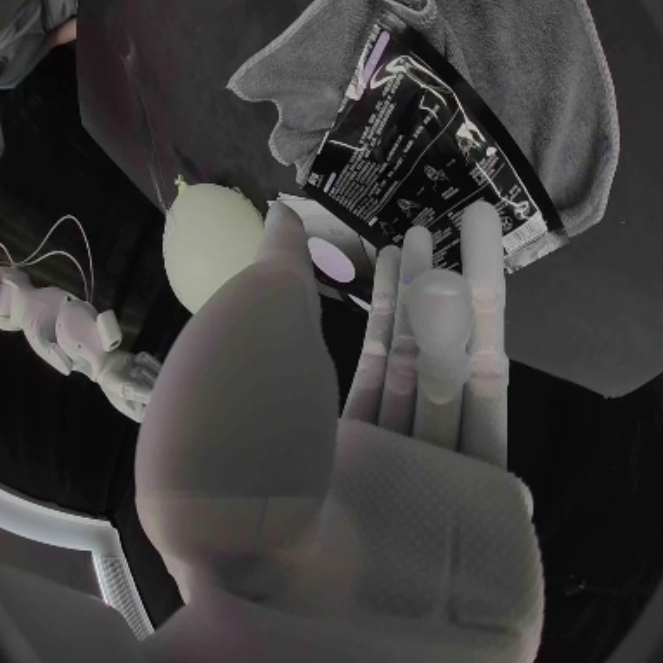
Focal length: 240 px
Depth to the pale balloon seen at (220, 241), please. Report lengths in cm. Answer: ~28.1 cm
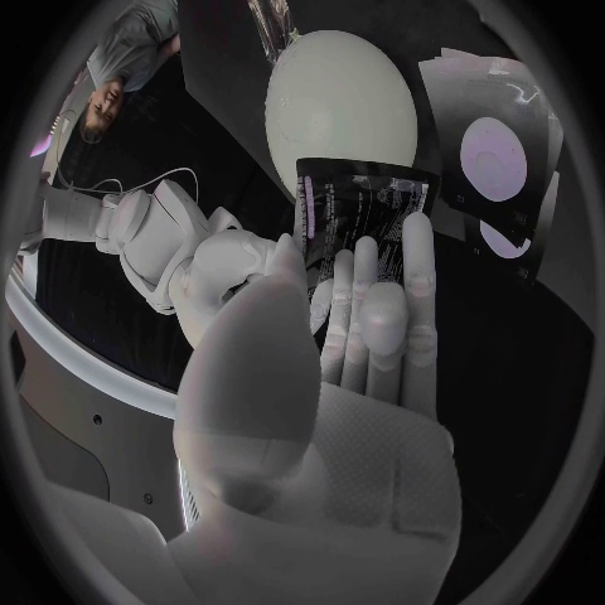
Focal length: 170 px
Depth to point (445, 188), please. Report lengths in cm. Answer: ~17.4 cm
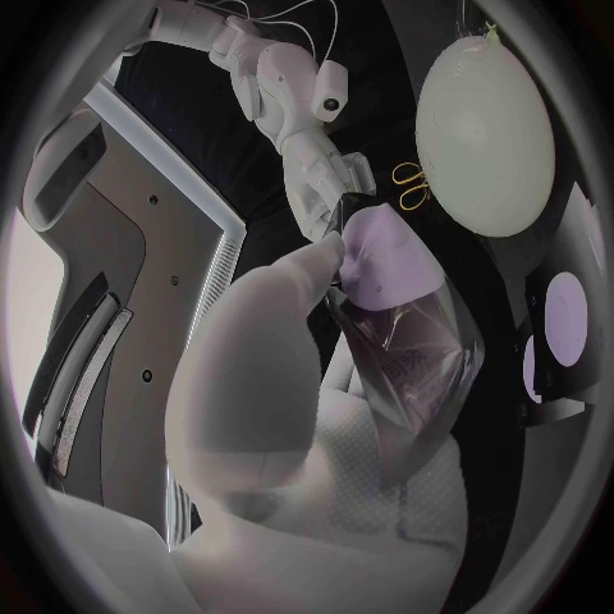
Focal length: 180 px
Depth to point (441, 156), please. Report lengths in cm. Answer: ~10.5 cm
